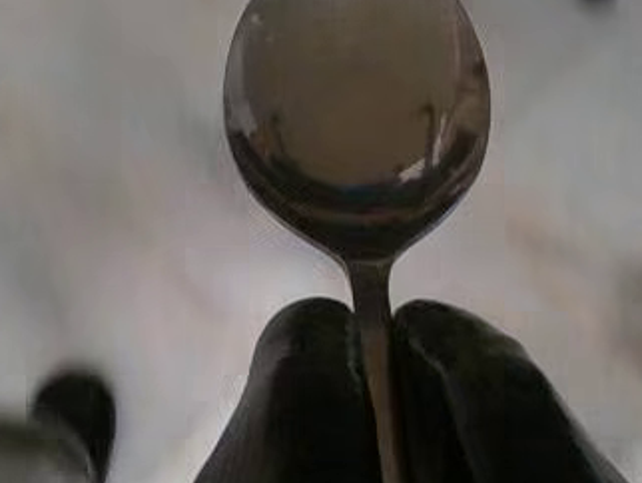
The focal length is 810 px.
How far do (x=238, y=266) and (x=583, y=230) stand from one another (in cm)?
30.6

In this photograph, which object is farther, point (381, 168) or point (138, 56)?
point (138, 56)

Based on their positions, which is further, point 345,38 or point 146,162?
point 146,162

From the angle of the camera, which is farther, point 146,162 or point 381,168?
point 146,162

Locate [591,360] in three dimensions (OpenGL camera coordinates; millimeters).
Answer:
(231, -103, -713)

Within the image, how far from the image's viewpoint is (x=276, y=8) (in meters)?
0.11

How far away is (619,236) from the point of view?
0.73 metres

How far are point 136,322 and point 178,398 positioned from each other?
70 mm

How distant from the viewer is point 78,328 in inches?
24.89

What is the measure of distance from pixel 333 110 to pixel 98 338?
561 mm

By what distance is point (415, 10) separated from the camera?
11.3 centimetres

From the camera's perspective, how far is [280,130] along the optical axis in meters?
0.11

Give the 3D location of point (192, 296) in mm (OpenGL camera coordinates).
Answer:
(-105, -45, -651)

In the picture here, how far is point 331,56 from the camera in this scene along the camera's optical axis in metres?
0.11

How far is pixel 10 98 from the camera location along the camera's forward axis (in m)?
0.64

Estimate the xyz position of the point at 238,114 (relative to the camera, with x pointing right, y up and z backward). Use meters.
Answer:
(-0.012, 0.018, -0.112)

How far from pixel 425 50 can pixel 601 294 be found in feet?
2.15

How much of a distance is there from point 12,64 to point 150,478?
0.35m

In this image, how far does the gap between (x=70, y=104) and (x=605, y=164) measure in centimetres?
47.1

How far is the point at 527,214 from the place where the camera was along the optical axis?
0.72 meters

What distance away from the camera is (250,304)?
659mm
